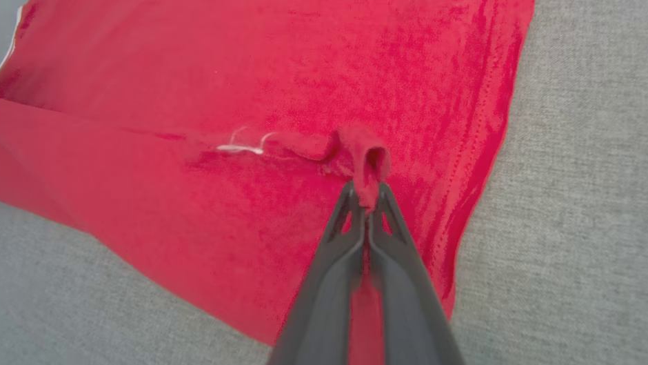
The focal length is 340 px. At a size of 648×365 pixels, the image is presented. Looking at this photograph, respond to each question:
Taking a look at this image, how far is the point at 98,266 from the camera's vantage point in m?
0.199

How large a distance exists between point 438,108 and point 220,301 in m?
0.130

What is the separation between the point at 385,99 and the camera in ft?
0.519

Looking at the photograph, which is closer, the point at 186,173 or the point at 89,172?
the point at 186,173

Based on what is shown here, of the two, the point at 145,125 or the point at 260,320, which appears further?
the point at 145,125

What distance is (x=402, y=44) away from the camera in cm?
16.4

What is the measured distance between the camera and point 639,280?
106 mm

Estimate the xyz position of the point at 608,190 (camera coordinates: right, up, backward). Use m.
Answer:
(0.105, -0.003, -0.116)

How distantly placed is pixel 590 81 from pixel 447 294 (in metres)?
0.107

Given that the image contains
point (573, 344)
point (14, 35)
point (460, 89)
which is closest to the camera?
point (573, 344)

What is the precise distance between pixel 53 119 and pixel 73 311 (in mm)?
125

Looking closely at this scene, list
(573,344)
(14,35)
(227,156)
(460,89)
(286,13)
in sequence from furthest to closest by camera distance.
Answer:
(14,35) > (286,13) > (227,156) > (460,89) > (573,344)

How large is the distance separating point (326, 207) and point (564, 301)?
0.095 m

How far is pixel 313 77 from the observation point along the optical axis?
0.178m

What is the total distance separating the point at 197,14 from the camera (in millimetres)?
226

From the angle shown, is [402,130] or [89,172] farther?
[89,172]

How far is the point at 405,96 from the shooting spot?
0.155m

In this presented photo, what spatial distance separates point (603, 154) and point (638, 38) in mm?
59

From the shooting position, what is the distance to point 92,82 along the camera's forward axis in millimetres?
241

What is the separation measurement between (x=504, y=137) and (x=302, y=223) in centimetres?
9.3

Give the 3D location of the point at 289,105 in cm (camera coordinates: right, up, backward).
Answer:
(-1.8, 4.0, -17.8)

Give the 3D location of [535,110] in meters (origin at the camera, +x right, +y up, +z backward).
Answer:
(0.089, 0.030, -0.134)

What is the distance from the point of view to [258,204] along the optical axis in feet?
0.531
